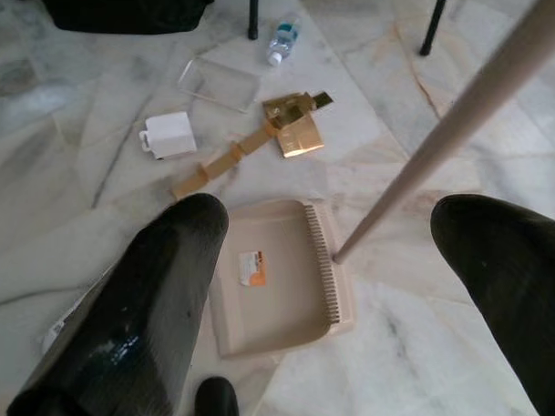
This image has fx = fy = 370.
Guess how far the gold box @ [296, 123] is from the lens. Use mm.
755 mm
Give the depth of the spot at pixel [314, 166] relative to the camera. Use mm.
746 mm
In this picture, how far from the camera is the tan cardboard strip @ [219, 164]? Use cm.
72.9 cm
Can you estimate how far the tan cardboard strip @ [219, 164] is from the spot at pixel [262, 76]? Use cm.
24.0 cm
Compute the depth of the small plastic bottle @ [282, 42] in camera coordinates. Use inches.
32.1 in
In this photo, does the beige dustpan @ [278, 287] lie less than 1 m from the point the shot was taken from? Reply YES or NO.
YES
